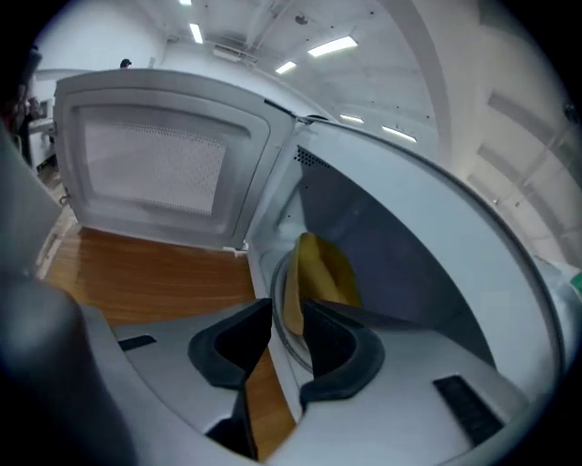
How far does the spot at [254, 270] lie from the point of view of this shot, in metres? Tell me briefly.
The depth of the spot at [254, 270] is 0.229 metres.
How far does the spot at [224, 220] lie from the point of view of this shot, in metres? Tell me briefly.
The depth of the spot at [224, 220] is 0.222 metres.
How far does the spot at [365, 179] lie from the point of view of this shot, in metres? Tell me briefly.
The depth of the spot at [365, 179] is 0.080 metres.
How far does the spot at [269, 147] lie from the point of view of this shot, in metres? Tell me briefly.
The depth of the spot at [269, 147] is 0.157 metres.
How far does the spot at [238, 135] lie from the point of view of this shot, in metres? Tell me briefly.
The depth of the spot at [238, 135] is 0.139 metres.
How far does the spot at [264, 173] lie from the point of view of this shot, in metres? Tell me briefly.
The depth of the spot at [264, 173] is 0.181 metres.
